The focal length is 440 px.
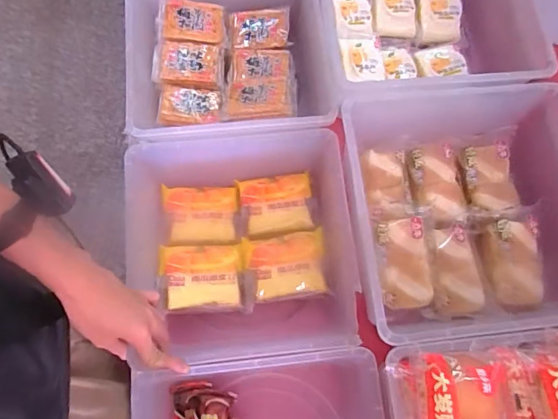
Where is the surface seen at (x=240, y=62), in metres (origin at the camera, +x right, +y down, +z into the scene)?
(-0.064, -0.247, 0.737)

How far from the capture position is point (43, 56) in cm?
155.9

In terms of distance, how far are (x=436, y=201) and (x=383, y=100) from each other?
167 mm

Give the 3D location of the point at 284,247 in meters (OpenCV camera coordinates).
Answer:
(0.008, 0.058, 0.668)

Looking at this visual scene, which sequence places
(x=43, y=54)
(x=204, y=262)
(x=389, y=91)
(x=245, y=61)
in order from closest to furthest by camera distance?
(x=389, y=91)
(x=204, y=262)
(x=245, y=61)
(x=43, y=54)

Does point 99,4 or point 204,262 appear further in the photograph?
point 99,4

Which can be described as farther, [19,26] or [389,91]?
[19,26]

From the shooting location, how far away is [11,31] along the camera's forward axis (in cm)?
158.1

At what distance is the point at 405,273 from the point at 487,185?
0.19 meters

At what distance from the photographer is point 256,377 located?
2.176 ft

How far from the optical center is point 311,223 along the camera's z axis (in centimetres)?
70.7

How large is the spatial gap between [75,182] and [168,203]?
902 mm

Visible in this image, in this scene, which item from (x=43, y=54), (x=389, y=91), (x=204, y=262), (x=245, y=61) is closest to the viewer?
(x=389, y=91)

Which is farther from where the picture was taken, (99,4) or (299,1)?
(99,4)

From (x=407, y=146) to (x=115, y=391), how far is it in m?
0.55

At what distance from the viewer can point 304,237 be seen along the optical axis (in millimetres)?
672

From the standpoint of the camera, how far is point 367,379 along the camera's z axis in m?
0.66

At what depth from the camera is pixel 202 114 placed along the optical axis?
27.67 inches

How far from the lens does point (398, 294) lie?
0.56 meters

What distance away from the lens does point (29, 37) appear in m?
1.58

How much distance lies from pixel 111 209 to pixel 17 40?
0.74m

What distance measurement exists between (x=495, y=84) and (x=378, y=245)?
0.25m

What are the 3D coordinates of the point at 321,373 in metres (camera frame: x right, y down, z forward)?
(0.065, 0.250, 0.667)
